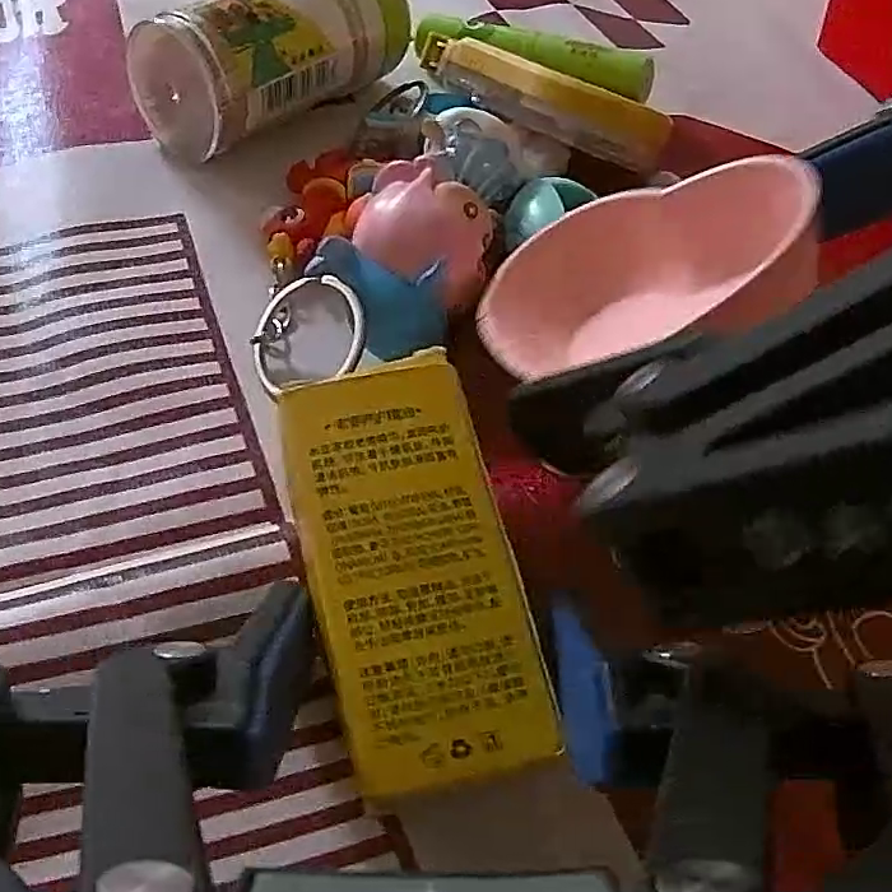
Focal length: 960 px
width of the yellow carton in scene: 3.0 cm.
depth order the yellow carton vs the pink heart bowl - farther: The pink heart bowl.
